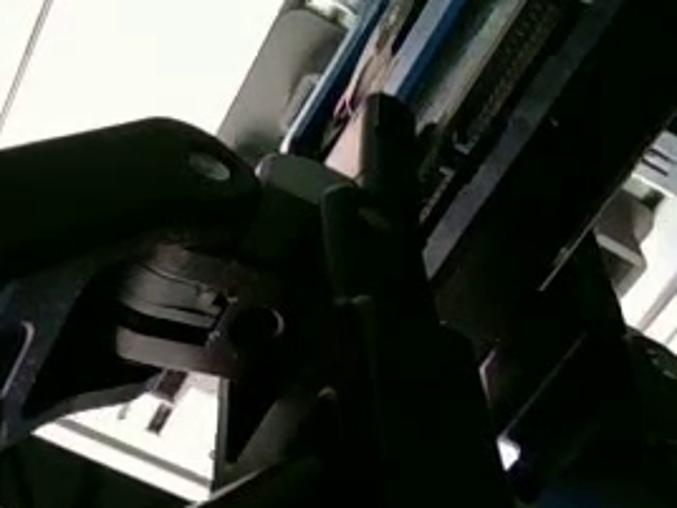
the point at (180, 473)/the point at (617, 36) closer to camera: point at (617, 36)
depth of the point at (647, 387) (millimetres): 116
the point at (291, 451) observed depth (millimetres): 100
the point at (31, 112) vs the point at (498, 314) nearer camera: point at (498, 314)
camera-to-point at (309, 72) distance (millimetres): 465
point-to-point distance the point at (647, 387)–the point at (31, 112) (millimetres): 423
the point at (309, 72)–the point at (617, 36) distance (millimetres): 352
